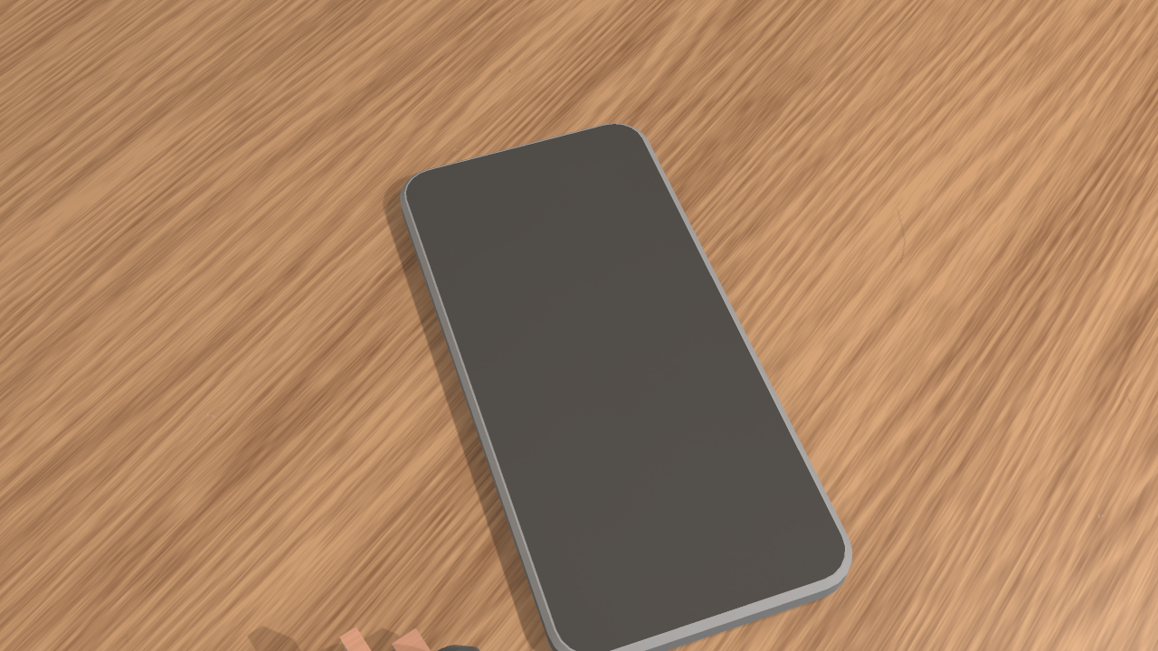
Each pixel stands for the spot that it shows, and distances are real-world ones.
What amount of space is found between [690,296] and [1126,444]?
117mm

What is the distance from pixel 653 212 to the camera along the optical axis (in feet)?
1.17

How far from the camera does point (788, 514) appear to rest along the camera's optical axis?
30.4cm

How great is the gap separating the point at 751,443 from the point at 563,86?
140 mm

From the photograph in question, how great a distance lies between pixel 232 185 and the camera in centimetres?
37.4

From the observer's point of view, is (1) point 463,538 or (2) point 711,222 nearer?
(1) point 463,538

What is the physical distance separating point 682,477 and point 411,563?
69 millimetres

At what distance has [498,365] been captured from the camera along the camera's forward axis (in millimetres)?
328

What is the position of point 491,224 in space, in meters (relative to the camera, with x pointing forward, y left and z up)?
(0.355, 0.024, 0.028)

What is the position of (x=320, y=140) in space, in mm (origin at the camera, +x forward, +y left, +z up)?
(384, 78, 56)

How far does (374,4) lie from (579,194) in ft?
0.37

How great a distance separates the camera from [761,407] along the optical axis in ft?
1.05

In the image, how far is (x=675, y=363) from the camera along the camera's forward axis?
1.077 ft

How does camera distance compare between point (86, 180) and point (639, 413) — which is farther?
point (86, 180)

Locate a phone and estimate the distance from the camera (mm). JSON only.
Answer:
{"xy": [618, 397], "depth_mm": 323}

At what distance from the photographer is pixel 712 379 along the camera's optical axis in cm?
32.6

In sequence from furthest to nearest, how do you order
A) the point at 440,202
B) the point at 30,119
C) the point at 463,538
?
the point at 30,119, the point at 440,202, the point at 463,538

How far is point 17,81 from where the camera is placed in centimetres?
39.8
